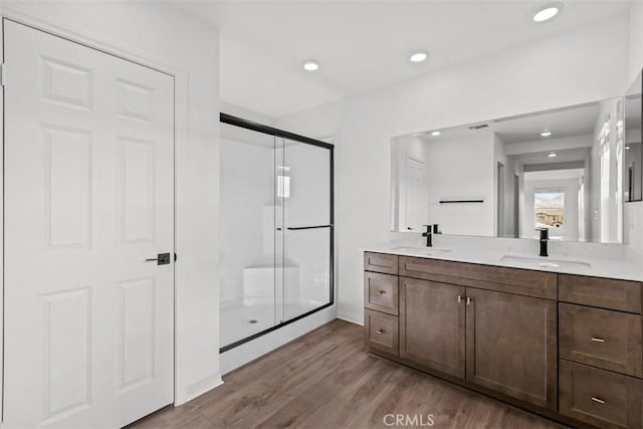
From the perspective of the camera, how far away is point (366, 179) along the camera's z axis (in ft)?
11.0

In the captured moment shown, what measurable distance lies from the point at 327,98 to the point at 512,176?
7.00 feet

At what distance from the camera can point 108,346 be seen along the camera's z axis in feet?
5.53

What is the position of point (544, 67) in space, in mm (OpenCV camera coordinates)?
(1649, -1087, 2254)

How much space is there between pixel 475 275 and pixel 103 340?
7.54ft

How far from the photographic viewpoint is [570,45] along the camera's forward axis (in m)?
2.15

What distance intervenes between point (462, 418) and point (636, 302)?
3.70 feet

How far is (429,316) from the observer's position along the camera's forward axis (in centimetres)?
229

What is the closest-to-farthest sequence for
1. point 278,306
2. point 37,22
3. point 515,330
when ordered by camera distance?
point 37,22 < point 515,330 < point 278,306

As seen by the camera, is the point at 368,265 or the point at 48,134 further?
the point at 368,265

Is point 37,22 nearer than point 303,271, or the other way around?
point 37,22

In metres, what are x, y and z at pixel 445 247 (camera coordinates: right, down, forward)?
(1.14, 0.30, 2.78)

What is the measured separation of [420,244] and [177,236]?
2.14 metres

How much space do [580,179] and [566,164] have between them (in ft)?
0.47

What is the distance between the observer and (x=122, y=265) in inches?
68.4

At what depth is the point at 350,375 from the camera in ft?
7.70

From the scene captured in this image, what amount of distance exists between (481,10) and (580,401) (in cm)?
240

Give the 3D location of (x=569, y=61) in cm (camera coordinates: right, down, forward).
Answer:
(176, -109, 216)

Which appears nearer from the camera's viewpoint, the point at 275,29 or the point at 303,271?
the point at 275,29

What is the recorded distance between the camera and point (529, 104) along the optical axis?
2.32 meters

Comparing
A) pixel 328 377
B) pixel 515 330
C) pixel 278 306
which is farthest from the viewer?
pixel 278 306

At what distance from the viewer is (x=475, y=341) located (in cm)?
207

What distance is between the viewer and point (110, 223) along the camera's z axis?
169 centimetres
